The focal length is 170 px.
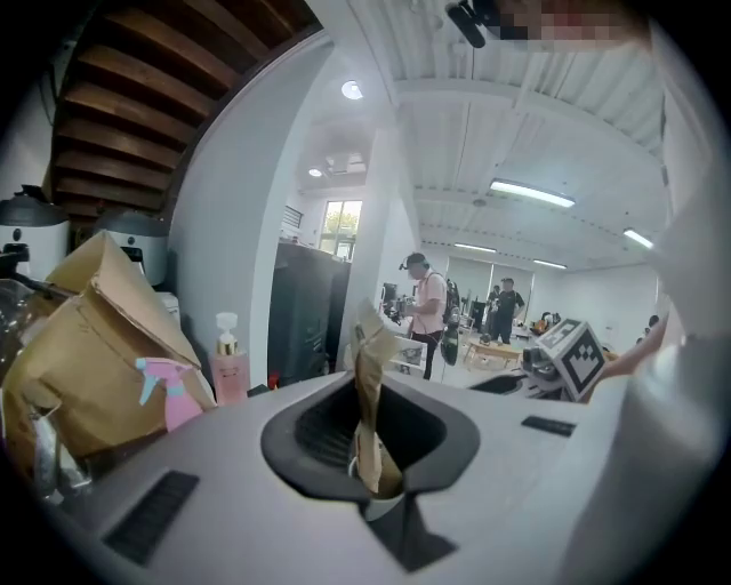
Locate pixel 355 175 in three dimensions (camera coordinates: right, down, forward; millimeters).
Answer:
(-177, -2223, 2990)

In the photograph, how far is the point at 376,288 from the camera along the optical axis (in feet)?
4.376

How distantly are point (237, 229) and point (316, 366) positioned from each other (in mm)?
1015

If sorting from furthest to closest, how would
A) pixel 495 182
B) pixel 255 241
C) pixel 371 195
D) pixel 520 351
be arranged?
1. pixel 520 351
2. pixel 495 182
3. pixel 371 195
4. pixel 255 241

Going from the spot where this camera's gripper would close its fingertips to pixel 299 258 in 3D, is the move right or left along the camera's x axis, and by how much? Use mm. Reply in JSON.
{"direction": "left", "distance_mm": 358}

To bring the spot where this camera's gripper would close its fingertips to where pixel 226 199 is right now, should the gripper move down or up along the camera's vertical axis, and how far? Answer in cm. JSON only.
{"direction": "up", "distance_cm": 51.3}

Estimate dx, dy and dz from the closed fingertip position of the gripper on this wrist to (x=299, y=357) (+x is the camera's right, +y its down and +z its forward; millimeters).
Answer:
(-408, 365, 871)

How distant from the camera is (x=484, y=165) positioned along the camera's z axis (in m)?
1.732

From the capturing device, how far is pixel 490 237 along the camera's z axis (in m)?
3.869

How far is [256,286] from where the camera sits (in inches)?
23.75

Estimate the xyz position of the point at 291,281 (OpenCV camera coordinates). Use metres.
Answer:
(-0.393, -0.041, 0.884)

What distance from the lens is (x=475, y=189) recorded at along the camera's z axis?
7.686ft

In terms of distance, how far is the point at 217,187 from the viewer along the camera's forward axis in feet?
2.386

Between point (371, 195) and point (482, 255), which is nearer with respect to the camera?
point (371, 195)

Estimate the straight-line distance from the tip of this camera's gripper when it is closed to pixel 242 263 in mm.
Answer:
730

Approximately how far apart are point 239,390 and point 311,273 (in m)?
0.774

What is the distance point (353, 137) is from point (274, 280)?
2.532 metres

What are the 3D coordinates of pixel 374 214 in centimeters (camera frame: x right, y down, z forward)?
(7.4, -60.8, 132.3)

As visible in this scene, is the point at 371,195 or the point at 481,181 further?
the point at 481,181

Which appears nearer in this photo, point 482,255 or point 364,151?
point 364,151

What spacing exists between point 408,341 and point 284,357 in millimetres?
881

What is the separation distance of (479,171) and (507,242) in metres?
2.818

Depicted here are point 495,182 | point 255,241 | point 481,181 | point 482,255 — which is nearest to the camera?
point 255,241

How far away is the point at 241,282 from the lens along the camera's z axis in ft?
2.019

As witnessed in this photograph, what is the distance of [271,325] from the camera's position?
0.862 metres

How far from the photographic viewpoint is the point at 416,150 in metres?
1.860

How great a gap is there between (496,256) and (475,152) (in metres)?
3.289
